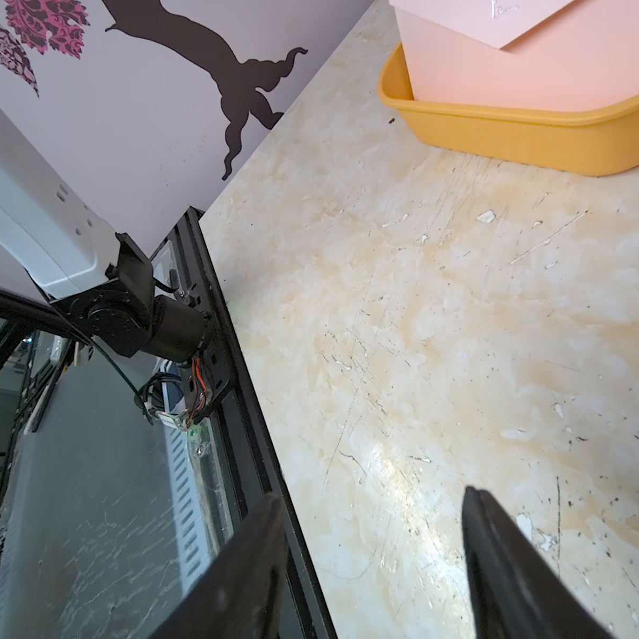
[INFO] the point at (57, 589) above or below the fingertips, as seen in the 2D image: Below
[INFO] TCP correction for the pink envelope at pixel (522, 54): Right 0.113 meters / up 0.127 meters
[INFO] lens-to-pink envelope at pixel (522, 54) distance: 0.277 meters
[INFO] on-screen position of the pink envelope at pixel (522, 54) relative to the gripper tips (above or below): Above
